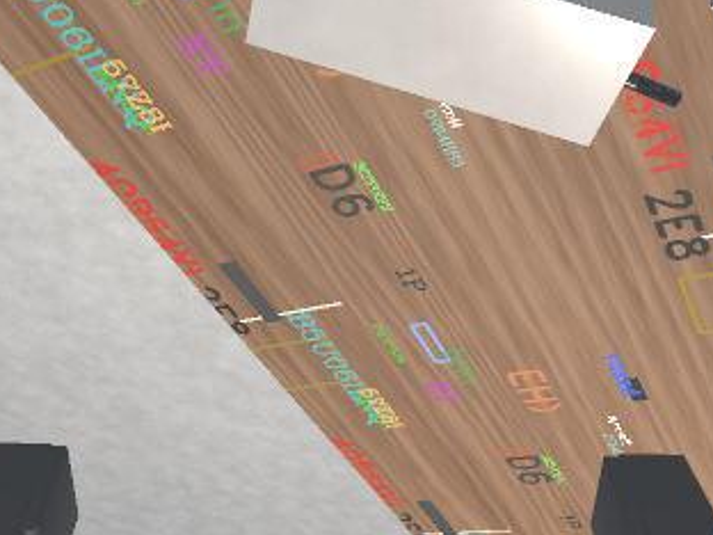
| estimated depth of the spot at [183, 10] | 0.45 meters. |
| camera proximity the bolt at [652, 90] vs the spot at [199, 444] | The bolt at [652, 90]. |
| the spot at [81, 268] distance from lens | 2.00 meters. |
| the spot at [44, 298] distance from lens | 2.11 meters. |
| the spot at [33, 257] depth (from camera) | 2.01 meters. |
